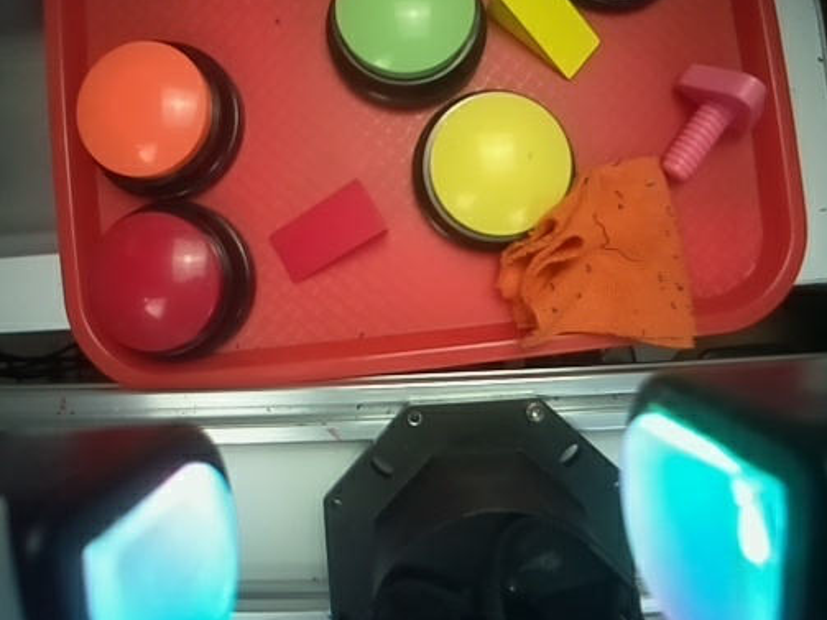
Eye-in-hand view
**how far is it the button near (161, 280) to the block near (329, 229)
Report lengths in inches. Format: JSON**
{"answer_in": 3.4}

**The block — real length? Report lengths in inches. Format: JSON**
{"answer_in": 2.4}

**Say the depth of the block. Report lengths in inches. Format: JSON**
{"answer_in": 11.6}

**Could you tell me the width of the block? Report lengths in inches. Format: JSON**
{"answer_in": 1.3}

